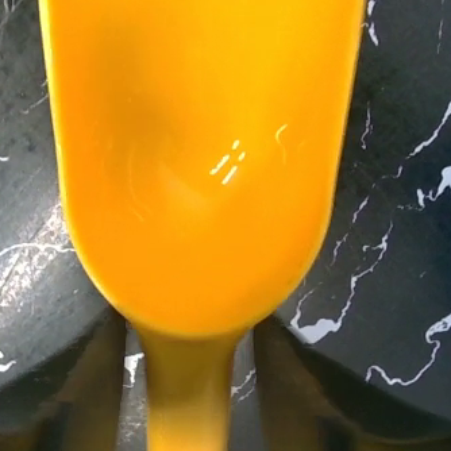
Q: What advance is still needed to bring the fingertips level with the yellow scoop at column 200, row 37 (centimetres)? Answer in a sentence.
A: The approach-axis offset between the TCP and the yellow scoop at column 200, row 37 is 3 cm.
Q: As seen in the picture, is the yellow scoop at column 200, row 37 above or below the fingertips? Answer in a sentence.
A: The yellow scoop at column 200, row 37 appears above the fingertips in the picture.
